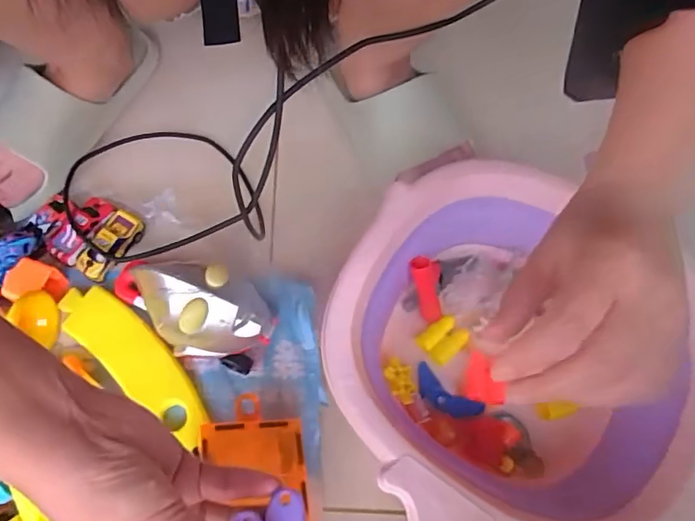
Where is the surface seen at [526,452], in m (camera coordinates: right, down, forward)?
(0.139, 0.151, 0.448)

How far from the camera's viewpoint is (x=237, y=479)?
279mm

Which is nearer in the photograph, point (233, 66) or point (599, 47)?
point (599, 47)

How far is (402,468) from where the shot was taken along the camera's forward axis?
0.35 m

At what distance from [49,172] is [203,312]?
22.5cm

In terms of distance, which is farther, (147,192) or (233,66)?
(233,66)

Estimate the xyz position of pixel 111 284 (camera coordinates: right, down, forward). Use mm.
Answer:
(-216, 22, 457)

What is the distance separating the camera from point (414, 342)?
471 millimetres

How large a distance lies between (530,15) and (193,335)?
1.823ft

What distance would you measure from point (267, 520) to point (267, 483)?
18 millimetres

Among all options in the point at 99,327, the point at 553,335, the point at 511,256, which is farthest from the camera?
the point at 511,256

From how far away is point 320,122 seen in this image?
53.9cm

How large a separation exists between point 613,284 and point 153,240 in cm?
38.2

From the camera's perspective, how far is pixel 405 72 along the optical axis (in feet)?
1.67

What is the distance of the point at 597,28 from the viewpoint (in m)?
0.35

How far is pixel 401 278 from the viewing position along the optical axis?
0.45 m

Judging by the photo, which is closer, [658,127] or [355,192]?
[658,127]

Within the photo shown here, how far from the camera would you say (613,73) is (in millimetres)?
343

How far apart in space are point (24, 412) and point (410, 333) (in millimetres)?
322

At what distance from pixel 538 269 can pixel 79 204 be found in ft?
1.31

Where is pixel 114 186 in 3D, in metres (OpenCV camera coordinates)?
(-0.230, -0.073, 0.489)

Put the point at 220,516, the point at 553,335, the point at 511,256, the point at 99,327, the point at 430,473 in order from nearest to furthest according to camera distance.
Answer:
the point at 553,335
the point at 220,516
the point at 430,473
the point at 99,327
the point at 511,256

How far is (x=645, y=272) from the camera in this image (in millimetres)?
260
